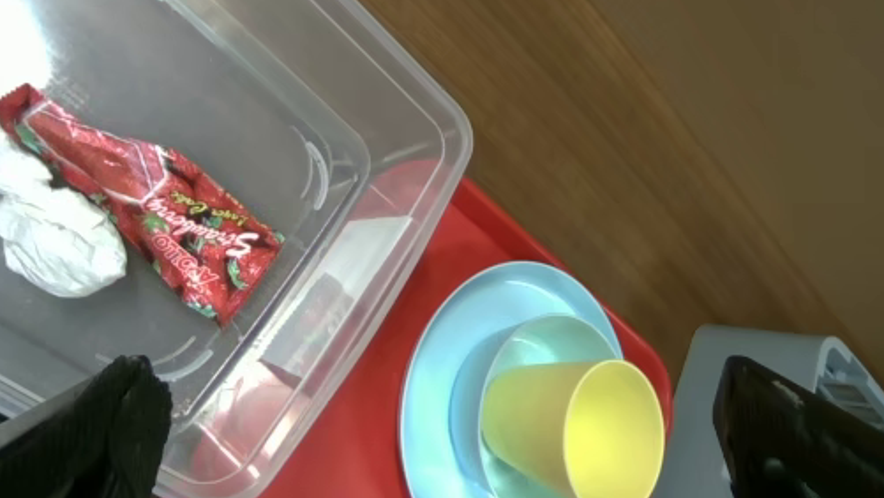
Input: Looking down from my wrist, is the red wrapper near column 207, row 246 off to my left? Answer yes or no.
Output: Yes.
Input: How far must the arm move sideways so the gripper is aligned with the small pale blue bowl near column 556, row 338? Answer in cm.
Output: 7 cm to the right.
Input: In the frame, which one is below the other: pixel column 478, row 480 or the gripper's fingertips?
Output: Pixel column 478, row 480.
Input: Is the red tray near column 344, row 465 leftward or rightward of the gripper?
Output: Left.
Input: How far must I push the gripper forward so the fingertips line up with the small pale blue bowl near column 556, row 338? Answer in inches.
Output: 8 in.
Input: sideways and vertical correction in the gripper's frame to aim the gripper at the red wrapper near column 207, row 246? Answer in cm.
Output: 11 cm to the left, 8 cm down.
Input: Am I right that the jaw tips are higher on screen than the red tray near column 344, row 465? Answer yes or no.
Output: Yes.
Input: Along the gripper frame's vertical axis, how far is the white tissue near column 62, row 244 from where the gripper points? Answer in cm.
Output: 5 cm down.
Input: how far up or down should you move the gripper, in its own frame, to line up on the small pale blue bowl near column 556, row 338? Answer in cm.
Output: 17 cm down.
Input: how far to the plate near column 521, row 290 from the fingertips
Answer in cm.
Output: 30 cm.
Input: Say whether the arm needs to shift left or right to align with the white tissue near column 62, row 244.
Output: Left.
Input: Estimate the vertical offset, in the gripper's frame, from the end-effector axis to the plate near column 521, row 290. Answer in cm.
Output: 16 cm down.
